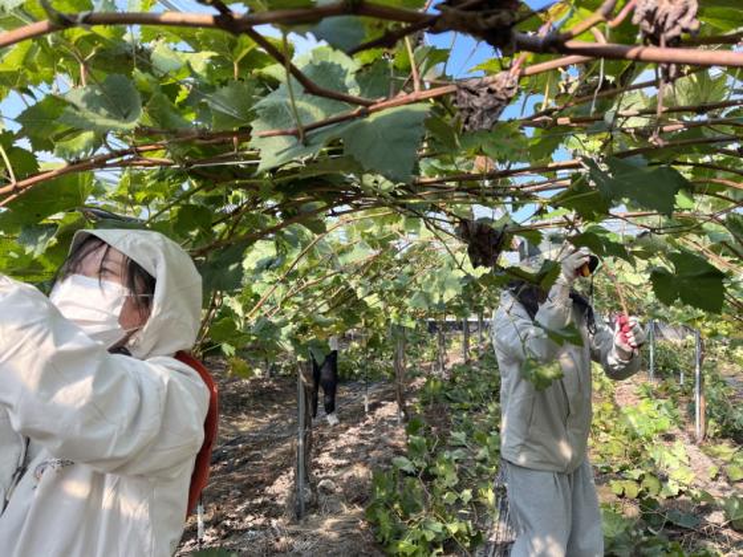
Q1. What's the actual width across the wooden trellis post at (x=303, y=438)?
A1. 7.2 centimeters

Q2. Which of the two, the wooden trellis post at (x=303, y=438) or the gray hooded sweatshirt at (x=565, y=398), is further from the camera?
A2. the wooden trellis post

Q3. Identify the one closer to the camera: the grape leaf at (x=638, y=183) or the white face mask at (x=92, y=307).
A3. the grape leaf

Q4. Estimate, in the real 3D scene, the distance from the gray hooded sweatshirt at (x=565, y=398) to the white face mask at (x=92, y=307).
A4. 166.6 centimeters

